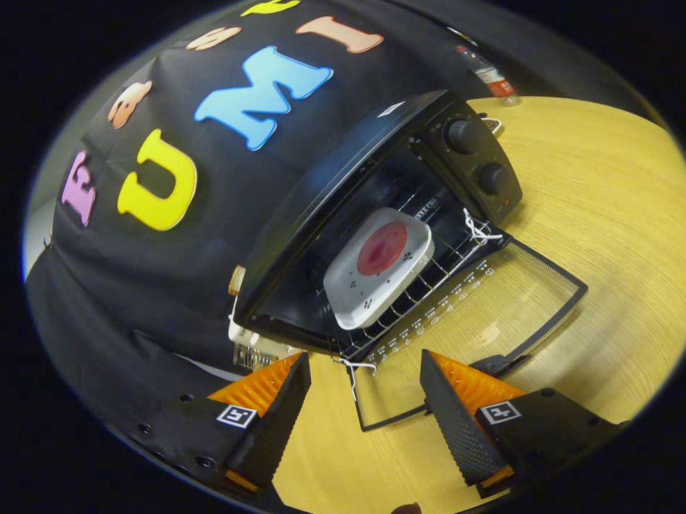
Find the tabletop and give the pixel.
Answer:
(619, 215)

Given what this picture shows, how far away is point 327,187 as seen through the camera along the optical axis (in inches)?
7.06

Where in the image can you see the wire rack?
(434, 275)

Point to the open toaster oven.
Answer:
(361,215)

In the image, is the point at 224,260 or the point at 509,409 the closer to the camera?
the point at 509,409

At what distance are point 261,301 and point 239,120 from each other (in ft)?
1.962

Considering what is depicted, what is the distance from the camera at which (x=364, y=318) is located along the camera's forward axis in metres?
0.213

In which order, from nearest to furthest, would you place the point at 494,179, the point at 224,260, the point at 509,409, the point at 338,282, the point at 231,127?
the point at 509,409 < the point at 494,179 < the point at 338,282 < the point at 231,127 < the point at 224,260

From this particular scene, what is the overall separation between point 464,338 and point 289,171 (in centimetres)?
59.8

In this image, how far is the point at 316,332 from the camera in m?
0.248

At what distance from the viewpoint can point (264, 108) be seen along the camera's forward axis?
0.473 metres

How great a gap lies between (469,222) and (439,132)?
0.106 metres

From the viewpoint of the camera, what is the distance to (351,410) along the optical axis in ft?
0.742

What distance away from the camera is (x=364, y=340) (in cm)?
22.7

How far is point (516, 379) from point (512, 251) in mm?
154

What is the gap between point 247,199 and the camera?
0.594 m

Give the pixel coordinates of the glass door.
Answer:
(476, 314)

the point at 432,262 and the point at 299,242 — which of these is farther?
the point at 432,262

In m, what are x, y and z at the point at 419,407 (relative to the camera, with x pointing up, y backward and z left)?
(-0.174, -0.173, -0.072)

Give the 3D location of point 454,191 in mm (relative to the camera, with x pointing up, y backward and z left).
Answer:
(72, -189, -103)

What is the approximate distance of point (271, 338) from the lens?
216 millimetres
